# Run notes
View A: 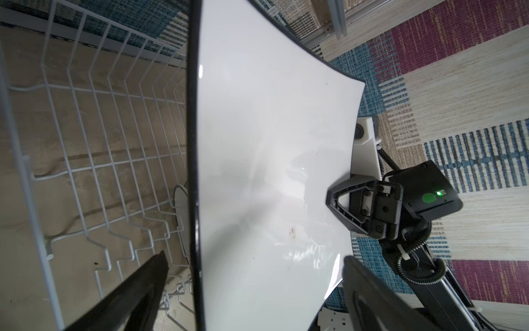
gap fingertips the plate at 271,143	63 millimeters
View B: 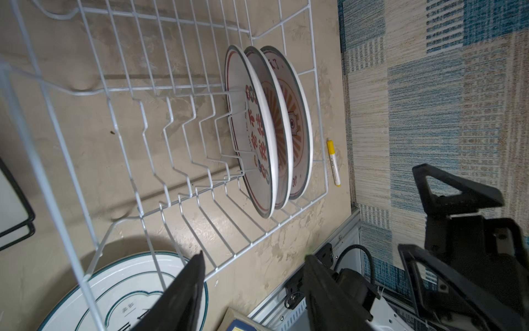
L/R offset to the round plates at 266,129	right: 13 millimeters
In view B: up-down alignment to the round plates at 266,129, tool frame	up: 37 millimeters
